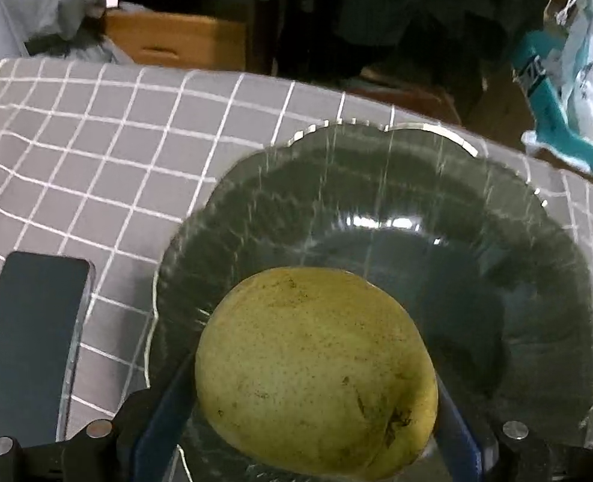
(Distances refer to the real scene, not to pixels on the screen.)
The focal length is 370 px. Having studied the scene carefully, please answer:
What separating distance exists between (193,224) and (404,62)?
0.73m

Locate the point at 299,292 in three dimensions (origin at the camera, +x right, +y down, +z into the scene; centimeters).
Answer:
(0.1, 1.3, 9.1)

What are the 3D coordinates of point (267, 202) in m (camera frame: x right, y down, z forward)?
(-0.018, -0.024, 0.228)

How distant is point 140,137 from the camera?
0.25 metres

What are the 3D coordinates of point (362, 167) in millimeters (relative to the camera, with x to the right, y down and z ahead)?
(45, -50, 245)

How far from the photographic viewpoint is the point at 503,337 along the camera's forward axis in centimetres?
20.0

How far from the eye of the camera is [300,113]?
26.4 centimetres

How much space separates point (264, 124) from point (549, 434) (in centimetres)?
27.1

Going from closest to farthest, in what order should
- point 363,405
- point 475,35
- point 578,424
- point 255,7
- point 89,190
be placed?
point 363,405, point 578,424, point 89,190, point 475,35, point 255,7

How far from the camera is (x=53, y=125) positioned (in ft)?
0.82

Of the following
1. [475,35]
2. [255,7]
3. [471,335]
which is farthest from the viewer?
[255,7]

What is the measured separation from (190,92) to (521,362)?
11.71 inches

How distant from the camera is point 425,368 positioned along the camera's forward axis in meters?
0.09

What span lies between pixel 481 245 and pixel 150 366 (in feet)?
0.67

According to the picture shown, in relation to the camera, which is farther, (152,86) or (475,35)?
(475,35)

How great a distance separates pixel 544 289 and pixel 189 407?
0.20m

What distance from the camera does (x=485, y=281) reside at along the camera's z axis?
21.5 centimetres

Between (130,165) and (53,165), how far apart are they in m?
0.07

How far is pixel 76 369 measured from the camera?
18.2 centimetres

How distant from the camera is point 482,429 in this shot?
2.76 inches

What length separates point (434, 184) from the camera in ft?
0.74

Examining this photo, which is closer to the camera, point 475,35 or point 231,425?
point 231,425

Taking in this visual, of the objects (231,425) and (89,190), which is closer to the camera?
(231,425)
